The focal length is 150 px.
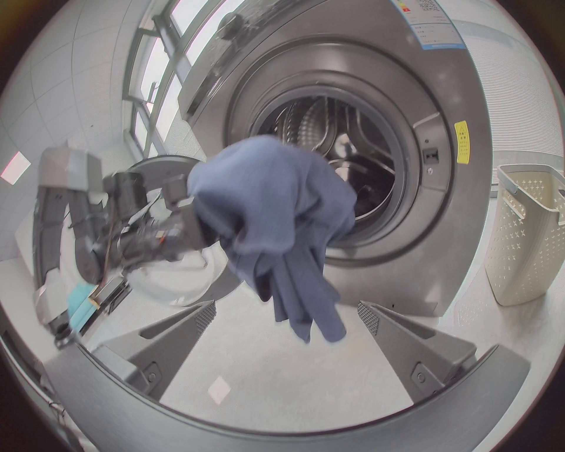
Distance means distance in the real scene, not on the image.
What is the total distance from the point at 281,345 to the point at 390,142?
24.99 inches

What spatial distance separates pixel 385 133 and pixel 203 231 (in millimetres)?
253

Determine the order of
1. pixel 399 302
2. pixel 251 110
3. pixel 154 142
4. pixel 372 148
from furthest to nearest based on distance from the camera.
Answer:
pixel 154 142 → pixel 372 148 → pixel 399 302 → pixel 251 110

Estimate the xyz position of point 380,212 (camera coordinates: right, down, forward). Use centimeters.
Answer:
(19.4, -2.5, 27.4)

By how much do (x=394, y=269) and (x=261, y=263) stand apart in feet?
0.956

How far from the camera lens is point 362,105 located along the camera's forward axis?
0.515 ft

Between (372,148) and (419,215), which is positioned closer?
(419,215)

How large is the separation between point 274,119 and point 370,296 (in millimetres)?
503

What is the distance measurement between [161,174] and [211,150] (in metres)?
0.149

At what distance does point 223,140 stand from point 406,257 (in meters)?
0.478

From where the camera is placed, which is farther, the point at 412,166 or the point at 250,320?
the point at 250,320

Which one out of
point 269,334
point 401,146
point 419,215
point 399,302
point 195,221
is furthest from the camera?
point 269,334

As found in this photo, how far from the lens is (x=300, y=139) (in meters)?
0.512

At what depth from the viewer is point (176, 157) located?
298 millimetres

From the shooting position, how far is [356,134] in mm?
399

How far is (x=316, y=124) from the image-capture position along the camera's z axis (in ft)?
1.478

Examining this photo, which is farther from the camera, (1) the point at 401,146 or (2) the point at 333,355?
(2) the point at 333,355

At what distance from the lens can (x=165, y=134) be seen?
5.516ft

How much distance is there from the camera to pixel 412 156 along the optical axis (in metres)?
0.161

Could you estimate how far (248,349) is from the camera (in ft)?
1.575

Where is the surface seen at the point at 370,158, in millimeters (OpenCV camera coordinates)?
(277, -213, 423)

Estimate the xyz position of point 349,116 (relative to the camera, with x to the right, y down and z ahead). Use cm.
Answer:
(19.9, -32.7, 37.7)

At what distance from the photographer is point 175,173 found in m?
0.301
